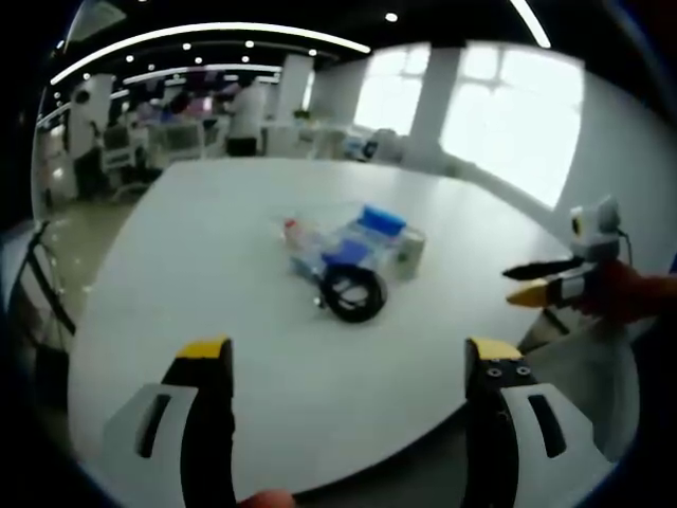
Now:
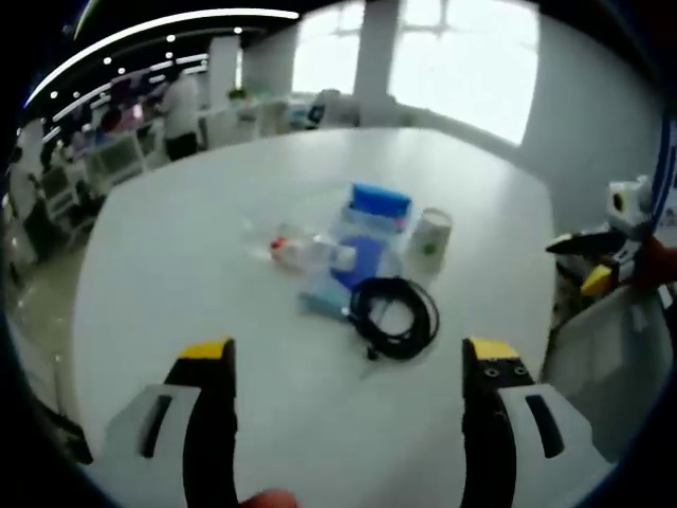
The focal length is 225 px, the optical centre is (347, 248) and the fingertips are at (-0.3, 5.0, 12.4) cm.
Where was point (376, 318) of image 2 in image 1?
[339, 289]
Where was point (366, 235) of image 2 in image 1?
[360, 241]
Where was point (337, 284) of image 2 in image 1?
[322, 262]
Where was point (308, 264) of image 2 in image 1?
[306, 245]
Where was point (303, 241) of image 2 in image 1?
[307, 229]
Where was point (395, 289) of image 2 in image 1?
[363, 278]
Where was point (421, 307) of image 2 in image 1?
[378, 292]
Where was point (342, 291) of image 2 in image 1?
[322, 265]
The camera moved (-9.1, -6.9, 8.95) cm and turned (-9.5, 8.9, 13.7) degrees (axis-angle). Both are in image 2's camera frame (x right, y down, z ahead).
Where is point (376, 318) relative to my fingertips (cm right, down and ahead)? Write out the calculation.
Match in image 1: (339, 289)
Lens distortion: small
Without the rotation = (339, 289) rotated by (9.5, -8.9, -13.7) degrees = (310, 257)
Parallax in x = 310 − 376 = -66 px
Pixels from centre = 310 − 347 = -37 px
Depth = (focal length × move right − pixels from centre × move ahead) ÷ parallax = (225 × (-9.1) − (-37) × 8.95) ÷ (-66) = (-2047.5 − (-331.15)) ÷ (-66) = -1716.35 ÷ (-66) = 26.0 cm
Right of the camera ≈ 3.5 cm
Down from the camera ≈ 8.3 cm
From the fingertips = (right, down, depth) − fingertips = (3.5, 8.3, 26.0) − (-0.3, 5.0, 12.4) = (3.8, 3.3, 13.6) cm
Between the fingers? no
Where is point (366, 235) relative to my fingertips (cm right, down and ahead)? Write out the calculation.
Match in image 1: (360, 241)
Lens distortion: small
Without the rotation = (360, 241) rotated by (9.5, -8.9, -13.7) degrees = (319, 205)
Parallax in x = 319 − 366 = -47 px
Pixels from centre = 319 − 347 = -28 px
Depth = (focal length × move right − pixels from centre × move ahead) ÷ parallax = (225 × (-9.1) − (-28) × 8.95) ÷ (-47) = (-2047.5 − (-250.6)) ÷ (-47) = -1796.9 ÷ (-47) = 38.2 cm
Right of the camera = (x − centre x) × depth ÷ focal length = (366 − 347) × 38.2 ÷ 225 = 3.2 cm
Down from the camera = (y − centre y) × depth ÷ focal length = (235 − 248) × 38.2 ÷ 225 = -2.2 cm
From the fingertips = (right, down, depth) − fingertips = (3.2, -2.2, 38.2) − (-0.3, 5.0, 12.4) = (3.5, -7.2, 25.8) cm
Between the fingers? no
